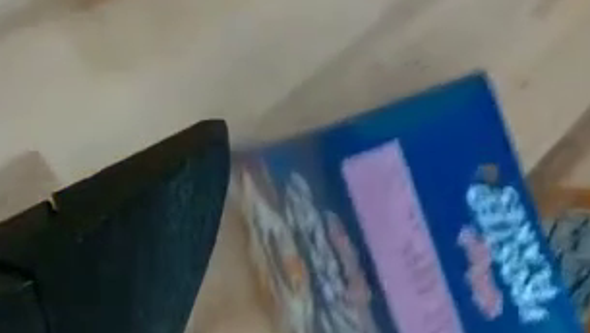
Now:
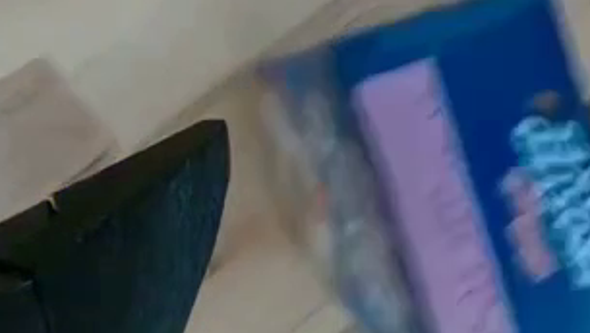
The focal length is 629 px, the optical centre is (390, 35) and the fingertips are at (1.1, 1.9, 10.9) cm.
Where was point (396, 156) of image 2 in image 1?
[371, 221]
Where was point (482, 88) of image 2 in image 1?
[438, 162]
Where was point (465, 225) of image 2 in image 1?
[428, 276]
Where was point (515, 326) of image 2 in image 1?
out of view
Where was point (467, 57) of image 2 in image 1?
[426, 138]
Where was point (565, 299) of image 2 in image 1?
out of view
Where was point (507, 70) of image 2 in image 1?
[458, 147]
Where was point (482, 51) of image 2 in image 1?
[436, 133]
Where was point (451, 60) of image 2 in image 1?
[413, 141]
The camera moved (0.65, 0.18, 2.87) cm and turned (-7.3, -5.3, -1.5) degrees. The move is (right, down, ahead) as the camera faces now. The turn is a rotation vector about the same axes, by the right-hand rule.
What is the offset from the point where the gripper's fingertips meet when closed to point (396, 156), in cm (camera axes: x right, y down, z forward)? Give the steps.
Match in image 1: (371, 221)
Lens distortion: small
With the camera's turn undone = (371, 221) rotated by (7.3, 5.3, 1.5) degrees = (425, 137)
Disparity in x = 425 − 396 = 29 px
Pixels from centre = 425 − 390 = 35 px
Depth = (focal length × move right − pixels from centre × move ahead) ÷ disparity = (629 × 0.65 − 35 × 2.87) ÷ 29 = (408.85 − 100.45) ÷ 29 = 308.4 ÷ 29 = 10.6 cm
Right of the camera = (x − centre x) × depth ÷ focal length = (396 − 390) × 10.6 ÷ 629 = 0.1 cm
Down from the camera = (y − centre y) × depth ÷ focal length = (156 − 35) × 10.6 ÷ 629 = 2.0 cm
From the fingertips = (right, down, depth) − fingertips = (0.1, 2.0, 10.6) − (1.1, 1.9, 10.9) = (-1.0, 0.1, -0.3) cm
If I closed now, would that point be between the fingertips? yes
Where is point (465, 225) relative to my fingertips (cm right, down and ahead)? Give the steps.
Match in image 1: (428, 276)
Lens distortion: small
With the camera's turn undone = (428, 276) rotated by (7.3, 5.3, 1.5) degrees = (479, 191)
Disparity in y = 191 − 225 = -34 px
Pixels from centre = 191 − 35 = 156 px
Depth = (focal length × move down − pixels from centre × move ahead) ÷ disparity = (629 × 0.18 − 156 × 2.87) ÷ (-34) = (113.22 − 447.72) ÷ (-34) = -334.5 ÷ (-34) = 9.8 cm
Right of the camera = (x − centre x) × depth ÷ focal length = (465 − 390) × 9.8 ÷ 629 = 1.2 cm
Down from the camera = (y − centre y) × depth ÷ focal length = (225 − 35) × 9.8 ÷ 629 = 3.0 cm
From the fingertips = (right, down, depth) − fingertips = (1.2, 3.0, 9.8) − (1.1, 1.9, 10.9) = (0.1, 1.1, -1.1) cm
If I closed now, would that point be between the fingertips? yes
